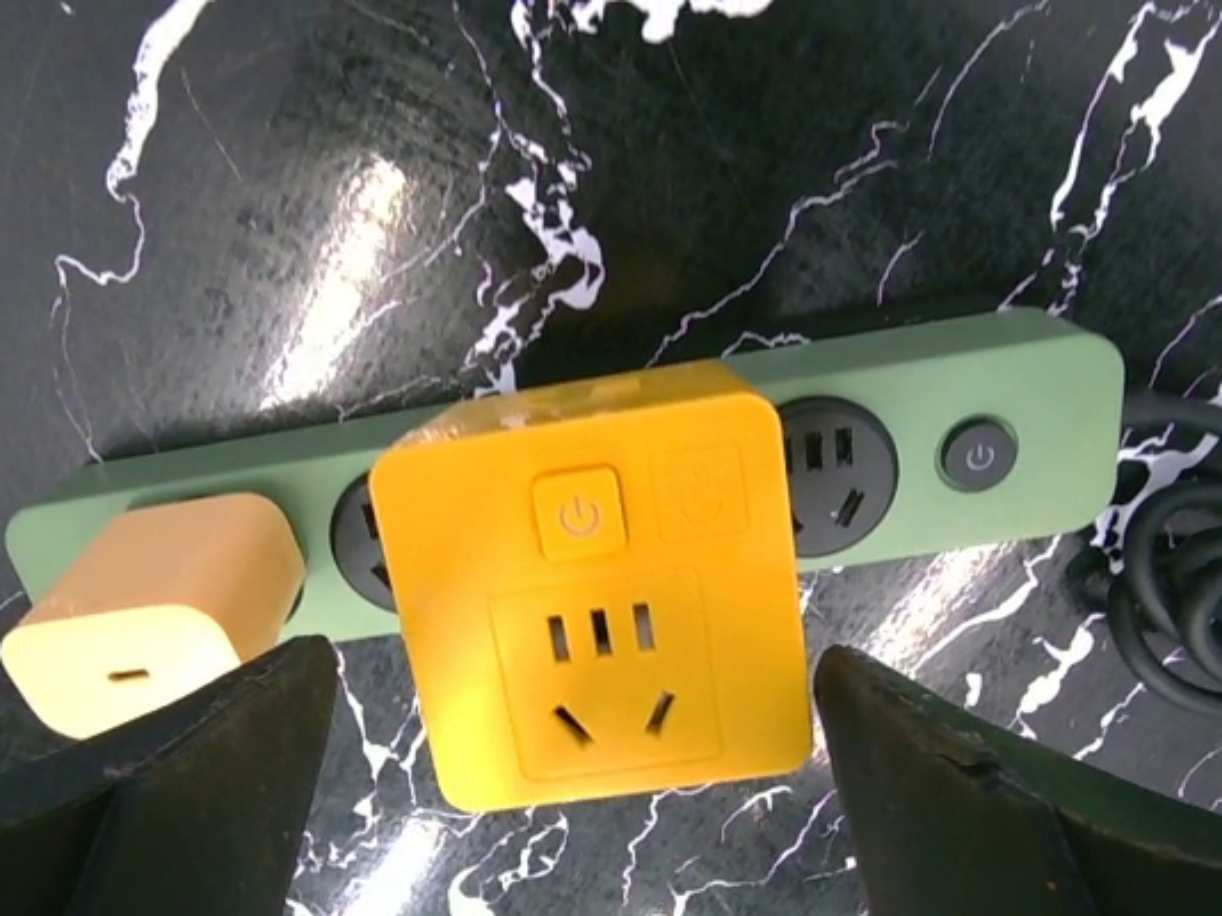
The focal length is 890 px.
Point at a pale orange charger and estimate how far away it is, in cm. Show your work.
Location: (147, 613)
Edge pixels: (13, 679), (291, 532)
Size in pixels = √((291 − 13)² + (679 − 532)²) = 314 px
True size ≈ 5.7 cm
Distance = focal length × true size ÷ size in pixels = 890 × 5.7 ÷ 314 = 16.2 cm
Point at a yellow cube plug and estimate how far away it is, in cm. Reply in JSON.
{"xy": [597, 576], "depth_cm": 13.1}
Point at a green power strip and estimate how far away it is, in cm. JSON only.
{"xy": [928, 462], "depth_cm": 19.2}
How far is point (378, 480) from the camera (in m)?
0.13
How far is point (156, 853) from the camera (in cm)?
8.7
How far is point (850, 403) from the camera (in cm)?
18.6
